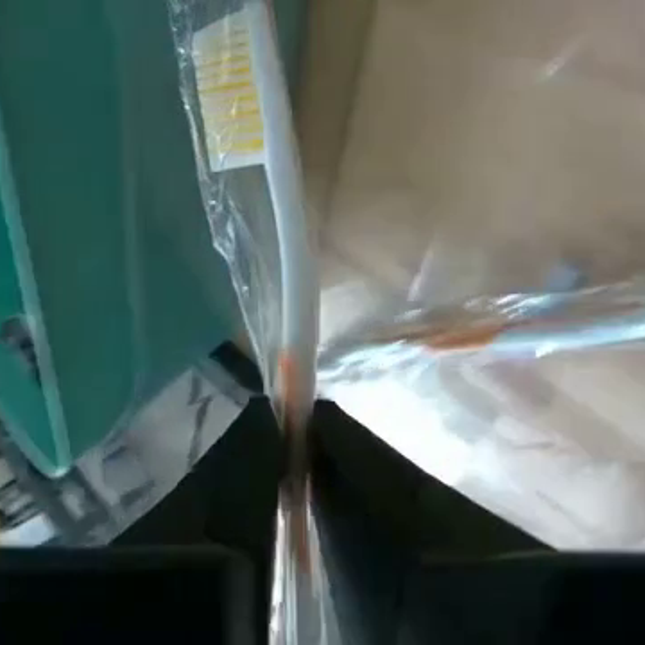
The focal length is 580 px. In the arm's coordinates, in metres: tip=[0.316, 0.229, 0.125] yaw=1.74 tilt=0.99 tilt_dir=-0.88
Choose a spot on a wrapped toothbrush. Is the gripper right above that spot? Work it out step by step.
Wrapped toothbrush: pixel (287, 387)
Spot straight below the gripper: (599, 237)
Offset right in the picture ≈ -0.002 m
Offset up in the picture ≈ 0.013 m, ignoring height (the point only appears below the landing spot because of the viewpoint)
Picture right, in the arm's axes = (cos(yaw), sin(yaw)) = (cos(1.74), sin(1.74)) = (-0.168, 0.986)
Picture up, in the arm's axes = (-sin(yaw), cos(yaw)) = (-0.986, -0.168)
Move = offset right × picture right + offset up × picture up = -0.002 × (-0.168, 0.986) + 0.013 × (-0.986, -0.168) = (-0.012, -0.004) m
New position = tip + move = (0.316, 0.229) + (-0.012, -0.004) = (0.304, 0.225) m
Distance to move = √((-0.012)² + (-0.004)²) = 0.013 m
Lined up (within 0.02 m)? 0.013 < 0.02, so yes
